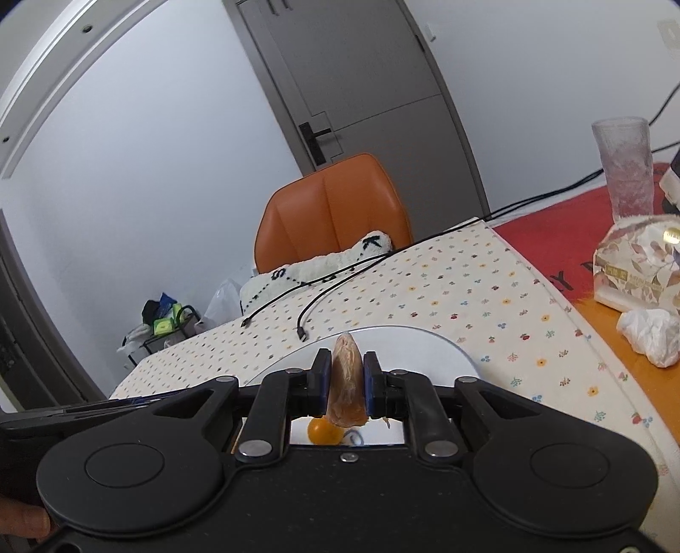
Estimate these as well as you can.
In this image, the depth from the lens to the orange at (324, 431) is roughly 7.6 inches.
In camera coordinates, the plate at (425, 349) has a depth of 8.4 inches.
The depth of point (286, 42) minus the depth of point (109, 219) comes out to -13.8 inches.
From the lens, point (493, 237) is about 15.1 inches away.
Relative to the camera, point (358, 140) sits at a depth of 58.6 inches.
